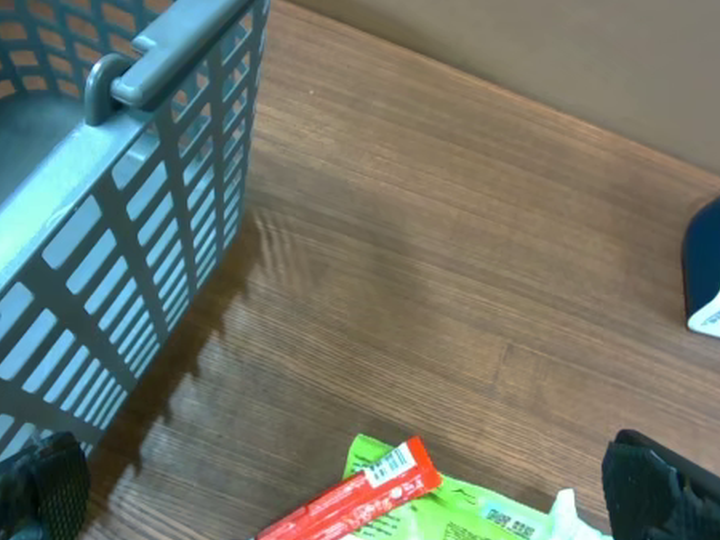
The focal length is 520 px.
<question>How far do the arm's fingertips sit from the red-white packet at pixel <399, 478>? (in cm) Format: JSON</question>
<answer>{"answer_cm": 26.3}</answer>
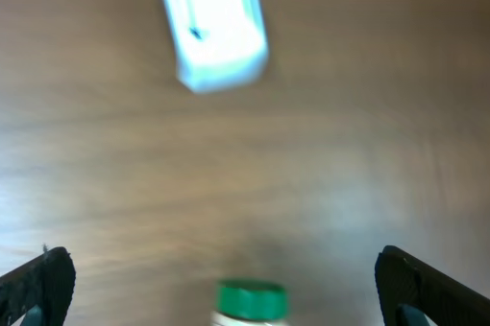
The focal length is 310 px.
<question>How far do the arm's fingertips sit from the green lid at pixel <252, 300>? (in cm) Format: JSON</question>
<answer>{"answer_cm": 20.1}</answer>
